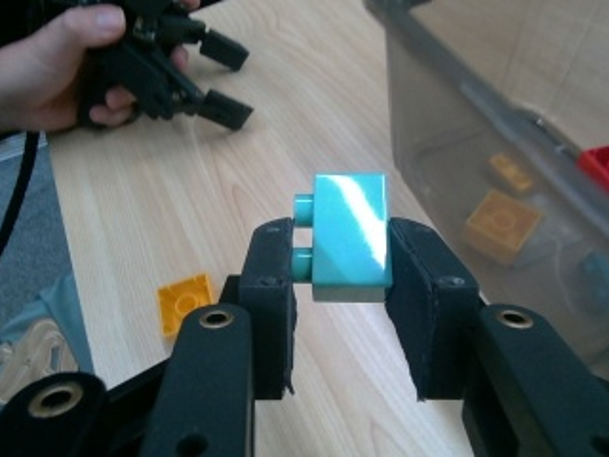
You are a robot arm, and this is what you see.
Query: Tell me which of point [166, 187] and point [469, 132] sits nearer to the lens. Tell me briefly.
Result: Point [469, 132], by the look of it.
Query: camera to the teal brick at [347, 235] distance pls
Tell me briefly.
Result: It's roughly 4 in from the lens.
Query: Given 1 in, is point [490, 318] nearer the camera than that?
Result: No
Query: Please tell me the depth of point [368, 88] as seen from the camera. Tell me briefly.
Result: It's about 14 in away.
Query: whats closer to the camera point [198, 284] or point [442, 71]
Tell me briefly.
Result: The nearer one is point [442, 71].
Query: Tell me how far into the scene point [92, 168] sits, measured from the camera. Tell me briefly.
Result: Looks like 13 in.
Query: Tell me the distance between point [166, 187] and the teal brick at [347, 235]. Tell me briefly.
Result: Estimated: 10 in.
